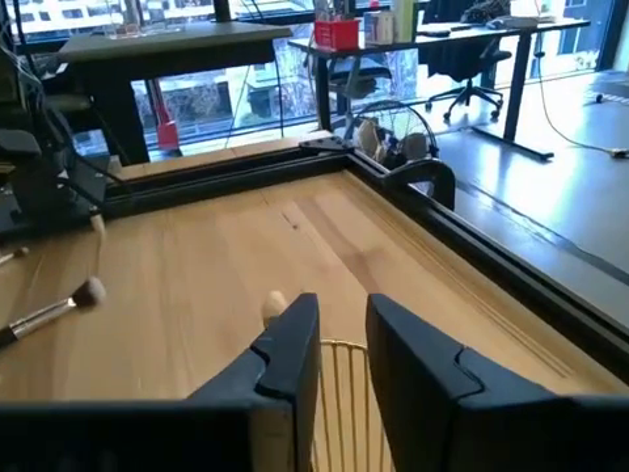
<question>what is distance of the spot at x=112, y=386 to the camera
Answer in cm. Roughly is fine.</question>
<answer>27</answer>
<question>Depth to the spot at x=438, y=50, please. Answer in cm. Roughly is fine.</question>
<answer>335</answer>
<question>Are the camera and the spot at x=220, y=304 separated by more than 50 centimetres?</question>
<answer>No.</answer>
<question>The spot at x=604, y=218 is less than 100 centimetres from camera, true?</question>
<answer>No.</answer>
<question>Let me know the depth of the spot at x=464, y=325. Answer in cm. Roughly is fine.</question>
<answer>30</answer>
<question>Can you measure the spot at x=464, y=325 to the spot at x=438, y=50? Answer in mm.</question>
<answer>3512</answer>
